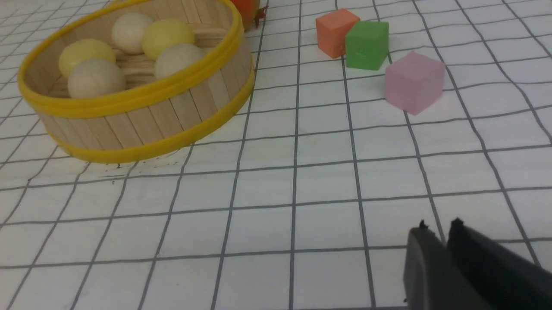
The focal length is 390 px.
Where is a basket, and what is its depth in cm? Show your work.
Location: (142, 112)
Edge pixels: (29, 106), (249, 51)
Apparent size = sqrt((249 - 29)**2 + (106 - 51)**2) = 227 px
True size ~ 20.1 cm
Distance = focal length * true size / apparent size = 390 * 20.1 / 227 = 34.5 cm
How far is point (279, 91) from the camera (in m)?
0.391
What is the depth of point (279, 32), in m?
0.485
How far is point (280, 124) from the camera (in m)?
0.354
